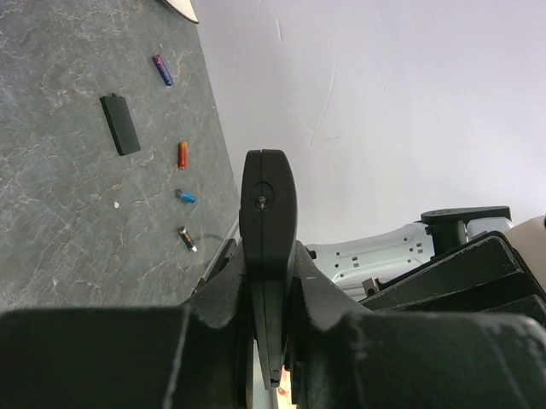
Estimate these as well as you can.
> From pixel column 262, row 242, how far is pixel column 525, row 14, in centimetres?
Roughly 89.5 centimetres.
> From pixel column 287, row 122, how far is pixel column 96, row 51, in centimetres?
Roughly 48.9 centimetres.
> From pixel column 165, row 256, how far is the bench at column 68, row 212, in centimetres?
Roughly 14.7 centimetres.
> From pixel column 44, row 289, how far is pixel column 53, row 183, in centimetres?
Roughly 7.4 centimetres.
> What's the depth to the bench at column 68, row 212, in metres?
Roughly 0.246 metres.
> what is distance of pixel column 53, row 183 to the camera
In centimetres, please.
Roughly 23.6 centimetres.
